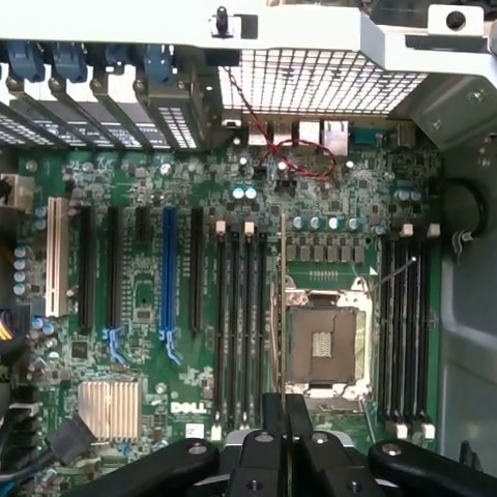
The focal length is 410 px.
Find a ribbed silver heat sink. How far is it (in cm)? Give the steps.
Pixel: (110, 407)
Endpoints: (78, 410), (140, 410)
Span in the image = 140 - 78 = 62 px
Physical span: about 4.5 cm
Depth = focal length * physical span / span in the image = 410 * 4.5 / 62 = 29.8 cm
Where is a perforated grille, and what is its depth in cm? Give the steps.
Pixel: (316, 84)
Endpoints: (237, 80), (417, 85)
Span in the image = sqrt((417 - 237)^2 + (85 - 80)^2) = 180 px
Physical span: about 10.1 cm
Depth = focal length * physical span / span in the image = 410 * 10.1 / 180 = 23.0 cm
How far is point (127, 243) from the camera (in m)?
0.310
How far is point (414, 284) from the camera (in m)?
0.312
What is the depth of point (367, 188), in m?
0.315
